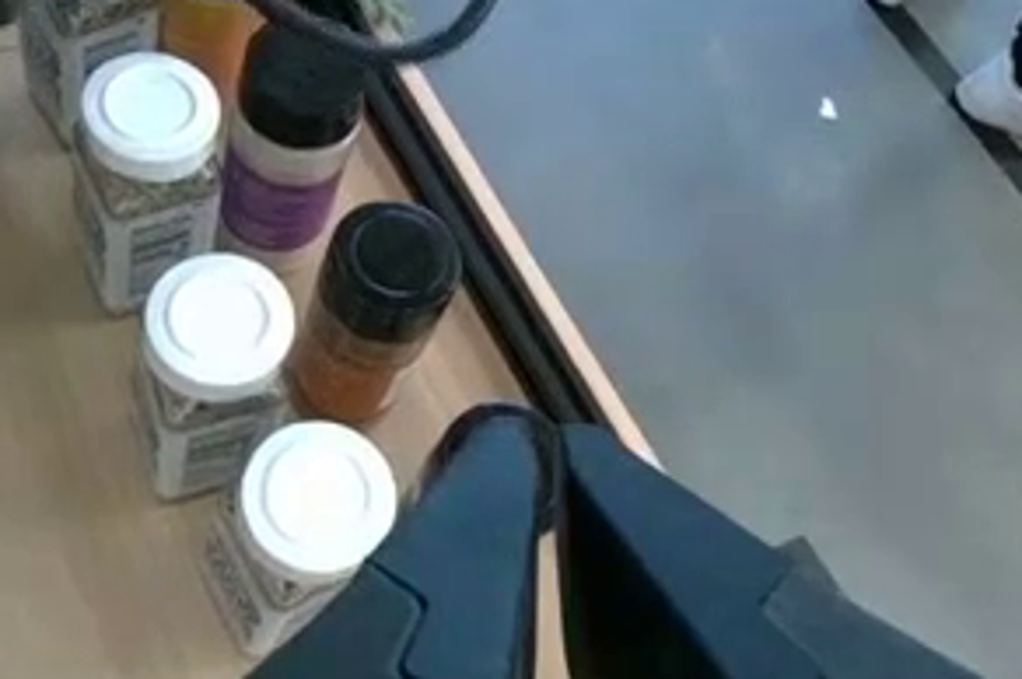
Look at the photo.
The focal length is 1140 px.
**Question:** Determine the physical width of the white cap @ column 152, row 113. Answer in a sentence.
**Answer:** The white cap @ column 152, row 113 has a width of 4.3 centimeters.

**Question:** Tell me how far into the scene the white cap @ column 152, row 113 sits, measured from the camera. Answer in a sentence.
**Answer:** The picture puts the white cap @ column 152, row 113 at a depth of 36.8 centimeters.

